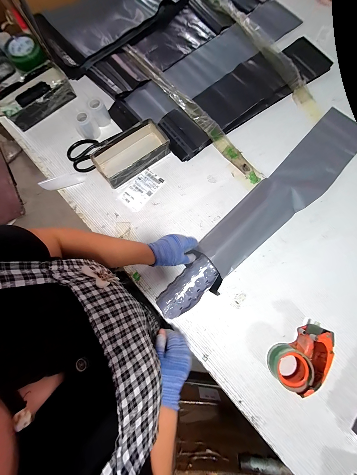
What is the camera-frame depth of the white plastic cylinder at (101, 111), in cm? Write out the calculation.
Edge pixels: (93, 99), (106, 126)
True size across the line of sight ~ 9.6 cm
Apparent size = sqrt((106 - 93)**2 + (126 - 99)**2) = 30 px
Focal length ~ 190 px
Depth = focal length * true size / apparent size = 190 * 9.6 / 30 = 60.8 cm
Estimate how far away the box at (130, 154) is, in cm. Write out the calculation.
Edge pixels: (100, 174), (164, 132)
True size across the line of sight ~ 22.9 cm
Apparent size = sqrt((164 - 100)**2 + (174 - 132)**2) = 77 px
Depth = focal length * true size / apparent size = 190 * 22.9 / 77 = 56.5 cm
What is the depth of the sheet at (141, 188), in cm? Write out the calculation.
Edge pixels: (155, 173), (126, 206)
True size across the line of sight ~ 13.4 cm
Apparent size = sqrt((155 - 126)**2 + (206 - 173)**2) = 44 px
Depth = focal length * true size / apparent size = 190 * 13.4 / 44 = 57.9 cm
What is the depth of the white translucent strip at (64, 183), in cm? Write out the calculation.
Edge pixels: (42, 187), (85, 176)
True size across the line of sight ~ 13.5 cm
Apparent size = sqrt((85 - 42)**2 + (187 - 176)**2) = 44 px
Depth = focal length * true size / apparent size = 190 * 13.5 / 44 = 58.3 cm
